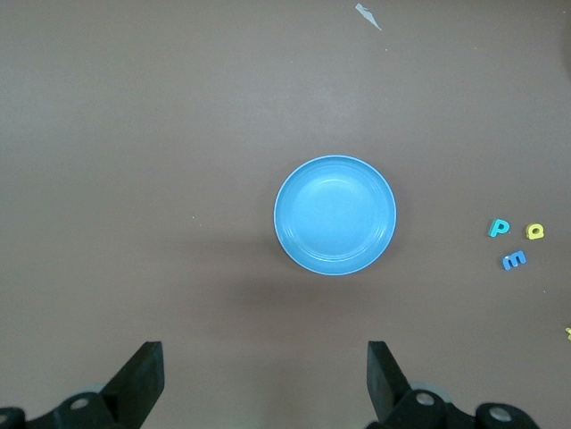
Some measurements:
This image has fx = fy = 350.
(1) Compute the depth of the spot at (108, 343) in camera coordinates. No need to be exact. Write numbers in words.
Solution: Sixty-four centimetres.
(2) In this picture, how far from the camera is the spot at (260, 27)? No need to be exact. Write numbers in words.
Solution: Fifty-four centimetres.
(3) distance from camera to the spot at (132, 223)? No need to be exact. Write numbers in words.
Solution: Sixty centimetres.
